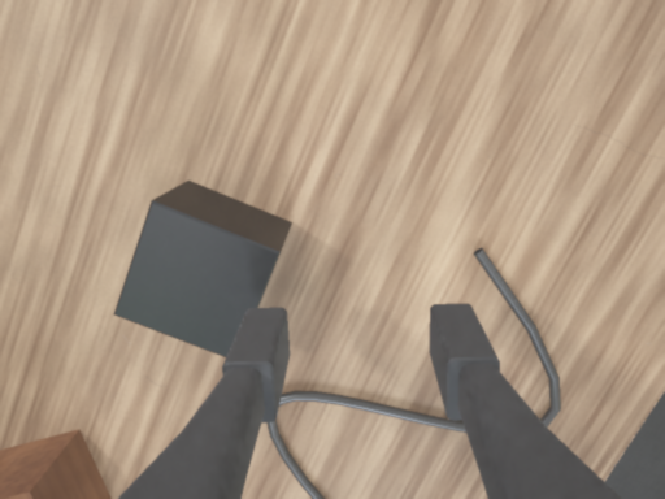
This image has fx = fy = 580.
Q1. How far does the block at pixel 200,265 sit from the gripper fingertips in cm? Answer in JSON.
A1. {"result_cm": 4.9}

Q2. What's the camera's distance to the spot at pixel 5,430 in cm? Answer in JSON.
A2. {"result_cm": 22.7}

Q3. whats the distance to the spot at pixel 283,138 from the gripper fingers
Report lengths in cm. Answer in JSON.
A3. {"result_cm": 7.6}

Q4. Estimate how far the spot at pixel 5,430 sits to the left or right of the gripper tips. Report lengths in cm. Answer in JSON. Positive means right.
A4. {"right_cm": -13.8}

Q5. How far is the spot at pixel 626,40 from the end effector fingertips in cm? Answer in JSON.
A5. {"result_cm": 12.8}

